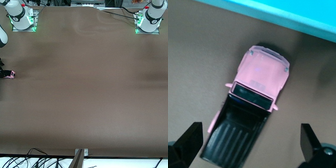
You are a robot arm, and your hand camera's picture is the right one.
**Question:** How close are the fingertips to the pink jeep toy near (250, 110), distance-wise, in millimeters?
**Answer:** 18 millimeters

